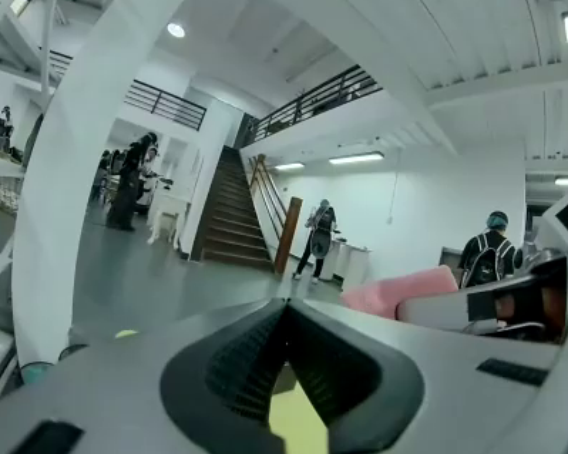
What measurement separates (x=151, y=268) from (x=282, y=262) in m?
1.918

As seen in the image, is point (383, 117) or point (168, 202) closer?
point (383, 117)

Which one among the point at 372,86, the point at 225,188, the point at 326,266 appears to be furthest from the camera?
the point at 225,188

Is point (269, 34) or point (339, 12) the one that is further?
point (269, 34)

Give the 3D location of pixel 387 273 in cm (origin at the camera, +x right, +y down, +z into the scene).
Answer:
(163.1, 77.5, 324.6)

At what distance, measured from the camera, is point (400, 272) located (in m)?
3.101

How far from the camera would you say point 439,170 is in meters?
2.804

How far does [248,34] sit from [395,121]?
4.227 meters

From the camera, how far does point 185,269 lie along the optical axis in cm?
243.6

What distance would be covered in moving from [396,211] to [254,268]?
8.003 ft

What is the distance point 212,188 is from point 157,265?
1.222m

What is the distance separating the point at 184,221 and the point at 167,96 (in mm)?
4060

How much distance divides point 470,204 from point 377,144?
5.859 feet

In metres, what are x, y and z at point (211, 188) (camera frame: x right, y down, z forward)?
(-0.991, -0.508, 2.812)

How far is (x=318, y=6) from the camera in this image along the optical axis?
1072 millimetres

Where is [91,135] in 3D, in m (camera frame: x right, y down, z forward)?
(-0.815, -0.353, 0.674)

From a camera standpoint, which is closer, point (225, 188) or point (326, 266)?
point (326, 266)

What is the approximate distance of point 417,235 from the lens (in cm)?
297.7

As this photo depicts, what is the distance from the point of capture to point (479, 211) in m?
2.342

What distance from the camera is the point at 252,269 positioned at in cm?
323.4

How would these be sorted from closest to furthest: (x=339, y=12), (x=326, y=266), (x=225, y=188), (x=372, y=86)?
1. (x=339, y=12)
2. (x=372, y=86)
3. (x=326, y=266)
4. (x=225, y=188)

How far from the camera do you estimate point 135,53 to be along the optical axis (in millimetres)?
666

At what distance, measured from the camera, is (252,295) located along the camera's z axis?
2.382 metres
